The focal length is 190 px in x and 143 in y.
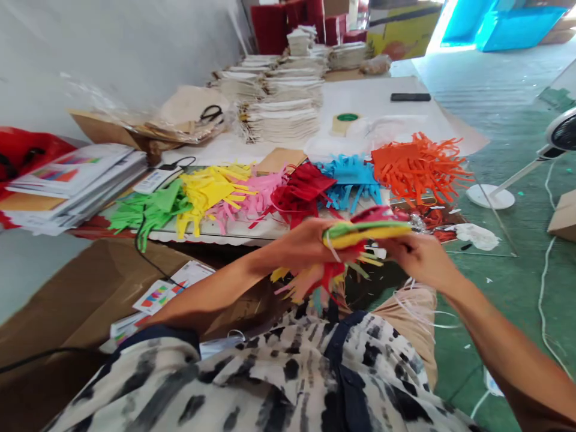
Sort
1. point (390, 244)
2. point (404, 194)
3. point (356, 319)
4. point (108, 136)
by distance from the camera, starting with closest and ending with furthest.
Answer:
point (390, 244)
point (404, 194)
point (356, 319)
point (108, 136)

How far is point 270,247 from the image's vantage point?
0.243 m

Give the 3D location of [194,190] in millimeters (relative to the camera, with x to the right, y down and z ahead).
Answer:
(-244, -88, 534)

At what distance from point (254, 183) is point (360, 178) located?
292 millimetres

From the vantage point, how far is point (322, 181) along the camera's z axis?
47.6 centimetres

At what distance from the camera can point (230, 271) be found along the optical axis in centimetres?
25.3

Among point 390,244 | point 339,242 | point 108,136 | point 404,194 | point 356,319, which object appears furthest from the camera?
point 108,136

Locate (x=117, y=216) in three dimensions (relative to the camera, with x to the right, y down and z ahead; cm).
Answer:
(-48.5, 0.3, 61.1)

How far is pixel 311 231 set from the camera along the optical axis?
0.779 ft

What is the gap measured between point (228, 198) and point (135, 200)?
12.43 inches

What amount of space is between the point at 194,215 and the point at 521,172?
1815mm

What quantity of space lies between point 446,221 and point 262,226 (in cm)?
110.7

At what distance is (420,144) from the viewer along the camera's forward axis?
1.777ft

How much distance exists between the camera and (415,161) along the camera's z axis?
468mm

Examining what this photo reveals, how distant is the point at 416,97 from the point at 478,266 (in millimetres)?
1291

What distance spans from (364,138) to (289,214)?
1.332ft

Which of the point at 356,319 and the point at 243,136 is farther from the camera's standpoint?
the point at 243,136

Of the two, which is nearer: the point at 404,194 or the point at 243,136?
the point at 404,194

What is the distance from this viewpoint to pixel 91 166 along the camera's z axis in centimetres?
61.8

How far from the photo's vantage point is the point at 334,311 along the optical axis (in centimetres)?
51.4

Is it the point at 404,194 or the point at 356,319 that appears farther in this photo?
the point at 356,319

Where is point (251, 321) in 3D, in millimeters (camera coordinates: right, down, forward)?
(-116, 457, 636)

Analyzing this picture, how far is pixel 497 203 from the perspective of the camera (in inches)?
46.07
